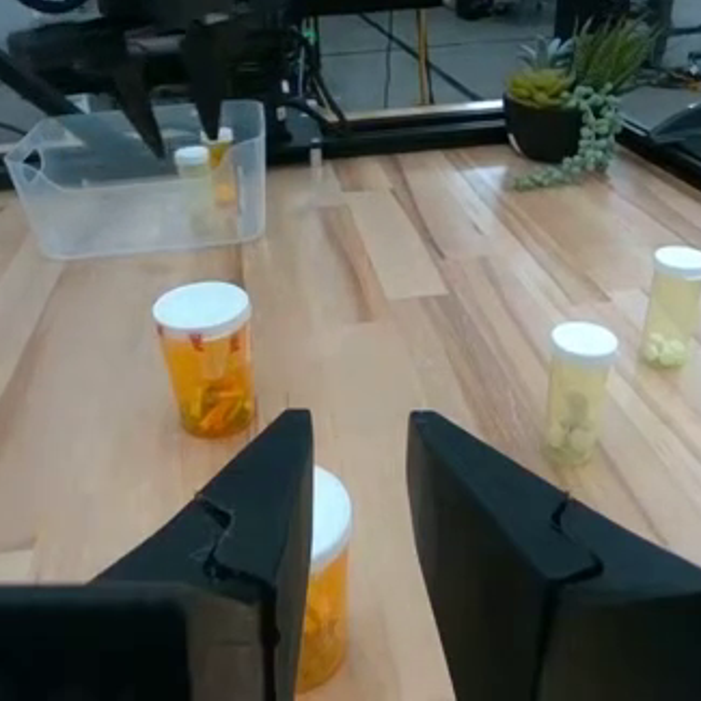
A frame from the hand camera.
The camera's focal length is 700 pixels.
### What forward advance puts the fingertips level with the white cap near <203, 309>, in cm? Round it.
21 cm.

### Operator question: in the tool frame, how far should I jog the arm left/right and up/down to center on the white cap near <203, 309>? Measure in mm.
Left 58 mm, down 54 mm.

